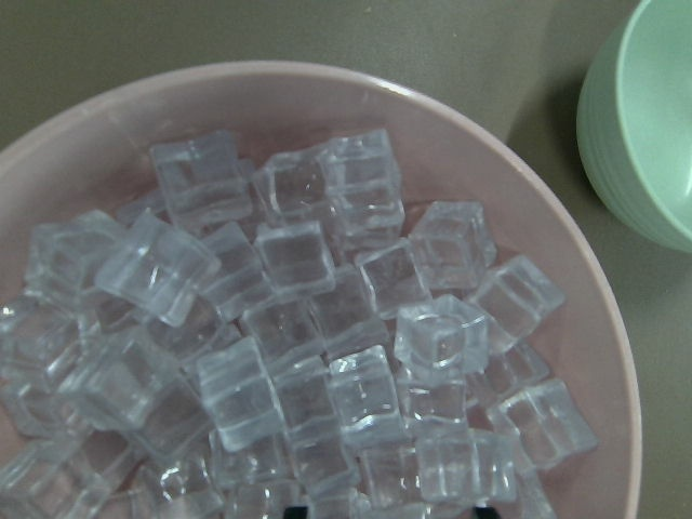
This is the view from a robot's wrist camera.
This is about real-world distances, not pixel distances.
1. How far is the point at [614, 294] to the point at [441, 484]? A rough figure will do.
approx 16 centimeters
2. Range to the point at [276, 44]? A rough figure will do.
The camera is 23 centimeters from the point at [276, 44].
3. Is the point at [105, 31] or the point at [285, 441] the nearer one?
the point at [285, 441]
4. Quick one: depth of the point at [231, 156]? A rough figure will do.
That's 15 centimeters.
